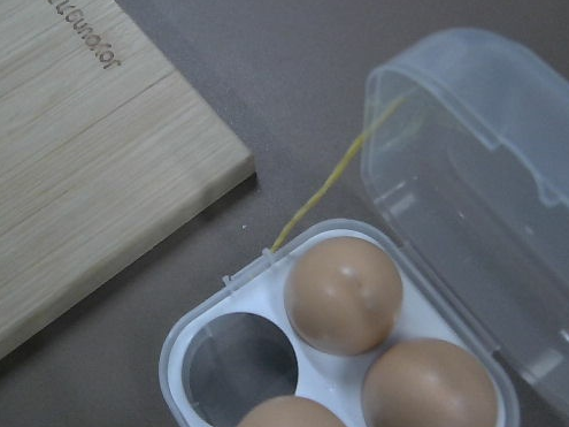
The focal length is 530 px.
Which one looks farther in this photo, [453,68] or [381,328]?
[381,328]

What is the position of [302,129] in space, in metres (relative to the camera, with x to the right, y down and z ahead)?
(0.009, -0.042, 0.270)

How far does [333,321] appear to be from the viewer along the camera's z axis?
0.18m

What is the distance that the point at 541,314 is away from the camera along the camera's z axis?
0.19 meters

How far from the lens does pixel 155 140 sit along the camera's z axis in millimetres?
250

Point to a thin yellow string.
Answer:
(328, 184)

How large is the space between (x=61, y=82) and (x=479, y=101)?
0.22 m

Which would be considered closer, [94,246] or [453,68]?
[453,68]

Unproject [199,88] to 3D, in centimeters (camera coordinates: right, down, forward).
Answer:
(-4.5, -6.7, 28.1)

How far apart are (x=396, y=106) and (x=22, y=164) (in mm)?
180

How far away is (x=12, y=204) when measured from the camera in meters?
0.24

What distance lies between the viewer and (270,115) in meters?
0.27

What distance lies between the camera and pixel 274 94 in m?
0.28

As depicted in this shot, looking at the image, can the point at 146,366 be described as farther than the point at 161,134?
No

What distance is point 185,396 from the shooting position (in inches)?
7.58

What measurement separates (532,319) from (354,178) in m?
0.10

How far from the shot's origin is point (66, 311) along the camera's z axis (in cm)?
23.6

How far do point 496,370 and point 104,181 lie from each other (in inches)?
7.04
